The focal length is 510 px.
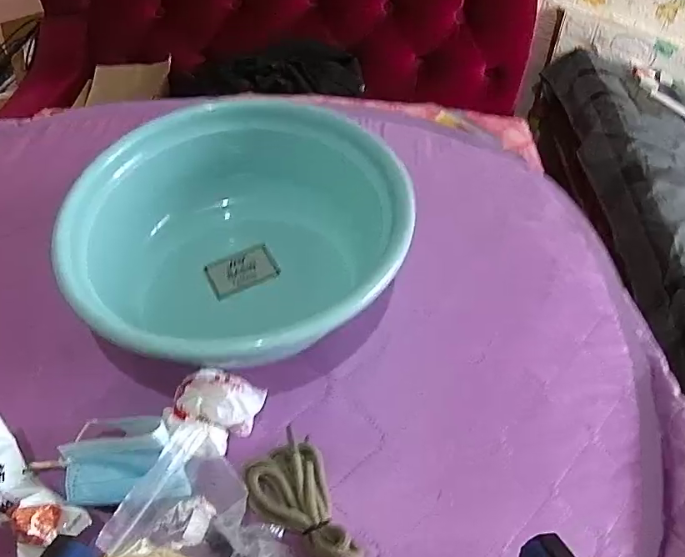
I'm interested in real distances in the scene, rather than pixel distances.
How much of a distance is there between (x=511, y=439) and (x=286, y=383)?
0.177 meters

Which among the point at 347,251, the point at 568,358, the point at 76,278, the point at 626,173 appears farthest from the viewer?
the point at 626,173

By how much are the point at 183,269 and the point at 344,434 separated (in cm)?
20.6

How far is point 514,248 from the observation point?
18.72 inches

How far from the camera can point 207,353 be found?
11.33 inches

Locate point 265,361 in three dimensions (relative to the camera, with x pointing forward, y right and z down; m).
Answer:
(0.373, -0.057, 0.061)

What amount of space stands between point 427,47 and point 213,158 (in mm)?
910

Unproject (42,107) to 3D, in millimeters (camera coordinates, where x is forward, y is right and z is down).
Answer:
(995, -669, -433)

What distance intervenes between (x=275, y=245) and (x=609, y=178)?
0.916 meters

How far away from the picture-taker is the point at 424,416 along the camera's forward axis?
36.7 centimetres

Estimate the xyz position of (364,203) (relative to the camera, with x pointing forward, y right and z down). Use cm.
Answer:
(43.0, 1.9, -6.4)

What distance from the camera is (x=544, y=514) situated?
0.320 metres

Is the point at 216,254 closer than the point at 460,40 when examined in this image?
Yes

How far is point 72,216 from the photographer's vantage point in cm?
36.3

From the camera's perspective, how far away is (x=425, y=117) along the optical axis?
0.618m

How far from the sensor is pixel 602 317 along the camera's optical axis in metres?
0.433

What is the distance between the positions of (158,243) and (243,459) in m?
0.221

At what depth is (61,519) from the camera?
0.909 ft

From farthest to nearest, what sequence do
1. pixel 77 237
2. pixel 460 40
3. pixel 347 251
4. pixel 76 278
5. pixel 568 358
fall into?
1. pixel 460 40
2. pixel 347 251
3. pixel 568 358
4. pixel 77 237
5. pixel 76 278

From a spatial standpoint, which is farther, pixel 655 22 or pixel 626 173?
pixel 655 22

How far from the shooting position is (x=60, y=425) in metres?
0.348

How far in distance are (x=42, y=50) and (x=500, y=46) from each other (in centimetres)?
114.3

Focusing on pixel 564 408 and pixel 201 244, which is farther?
pixel 201 244
